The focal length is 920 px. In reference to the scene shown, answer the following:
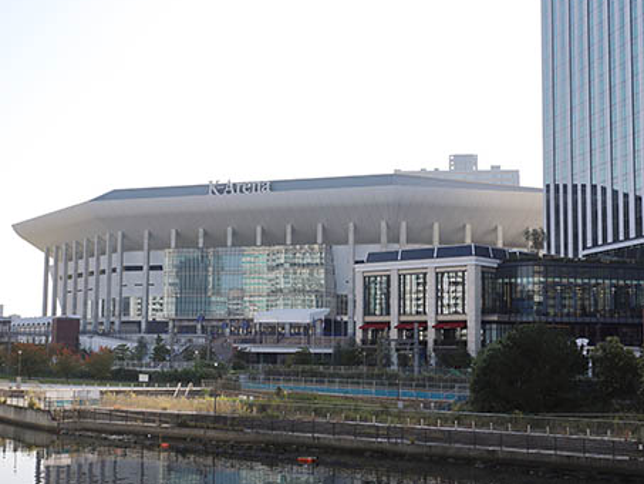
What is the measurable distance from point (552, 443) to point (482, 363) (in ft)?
36.7

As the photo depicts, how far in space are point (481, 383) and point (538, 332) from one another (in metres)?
5.20

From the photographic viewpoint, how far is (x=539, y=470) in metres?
51.3

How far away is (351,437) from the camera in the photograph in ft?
196

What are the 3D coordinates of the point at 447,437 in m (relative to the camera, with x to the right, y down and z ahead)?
(7.58, 11.85, 55.75)

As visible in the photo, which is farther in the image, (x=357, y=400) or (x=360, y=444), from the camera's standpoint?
(x=357, y=400)

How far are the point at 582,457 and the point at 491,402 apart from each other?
11284 mm

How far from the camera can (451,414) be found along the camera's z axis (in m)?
58.6

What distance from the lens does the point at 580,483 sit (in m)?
48.8

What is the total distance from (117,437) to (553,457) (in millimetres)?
34763

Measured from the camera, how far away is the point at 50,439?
233ft

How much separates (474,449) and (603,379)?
13.4 meters

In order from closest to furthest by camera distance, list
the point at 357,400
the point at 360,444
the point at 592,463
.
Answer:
1. the point at 592,463
2. the point at 360,444
3. the point at 357,400

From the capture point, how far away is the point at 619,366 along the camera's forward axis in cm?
6215

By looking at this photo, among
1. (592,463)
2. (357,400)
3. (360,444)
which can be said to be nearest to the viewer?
(592,463)

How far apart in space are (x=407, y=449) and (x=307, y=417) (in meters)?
8.92

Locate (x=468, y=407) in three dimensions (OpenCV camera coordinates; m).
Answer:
(10.01, 11.33, 62.87)

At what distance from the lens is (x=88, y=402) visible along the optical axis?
78629 millimetres

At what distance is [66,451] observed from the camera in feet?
209

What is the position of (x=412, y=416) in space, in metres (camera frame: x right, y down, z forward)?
(5.99, 11.47, 60.53)

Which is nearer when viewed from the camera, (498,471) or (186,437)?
(498,471)

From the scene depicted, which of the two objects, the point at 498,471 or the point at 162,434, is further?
the point at 162,434

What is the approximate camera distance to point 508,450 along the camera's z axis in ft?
174
